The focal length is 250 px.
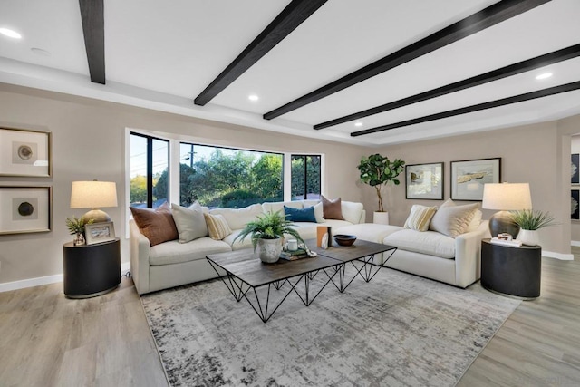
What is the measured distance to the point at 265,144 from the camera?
5016 millimetres

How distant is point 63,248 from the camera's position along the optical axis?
2.65 meters

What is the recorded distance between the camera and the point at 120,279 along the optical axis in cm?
310

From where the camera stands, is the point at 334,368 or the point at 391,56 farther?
the point at 391,56

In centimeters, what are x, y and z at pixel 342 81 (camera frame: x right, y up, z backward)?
(61, 132, -296)

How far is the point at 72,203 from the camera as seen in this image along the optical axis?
2709 millimetres

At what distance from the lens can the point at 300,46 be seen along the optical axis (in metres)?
2.29

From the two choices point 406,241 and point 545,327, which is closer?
point 545,327

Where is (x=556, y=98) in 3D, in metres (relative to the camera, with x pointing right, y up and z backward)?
(3.76, 1.34, -3.56)

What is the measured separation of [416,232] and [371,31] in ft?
8.78

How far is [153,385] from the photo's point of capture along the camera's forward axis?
1494 millimetres

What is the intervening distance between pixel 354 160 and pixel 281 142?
7.40ft

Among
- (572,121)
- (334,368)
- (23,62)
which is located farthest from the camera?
(572,121)

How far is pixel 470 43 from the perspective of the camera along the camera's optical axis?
7.20 feet

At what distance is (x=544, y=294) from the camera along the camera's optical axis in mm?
2762

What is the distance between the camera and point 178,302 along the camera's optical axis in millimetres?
2572

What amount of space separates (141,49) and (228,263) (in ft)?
7.06

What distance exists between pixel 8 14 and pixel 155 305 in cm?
263

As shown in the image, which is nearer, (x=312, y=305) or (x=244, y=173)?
(x=312, y=305)

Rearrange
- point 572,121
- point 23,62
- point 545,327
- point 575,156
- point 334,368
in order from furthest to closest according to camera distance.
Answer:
point 575,156, point 572,121, point 23,62, point 545,327, point 334,368

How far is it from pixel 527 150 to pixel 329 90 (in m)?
3.92

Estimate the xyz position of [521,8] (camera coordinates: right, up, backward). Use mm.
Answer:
(1513, 1208, -1649)

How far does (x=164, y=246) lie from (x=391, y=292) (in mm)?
2623
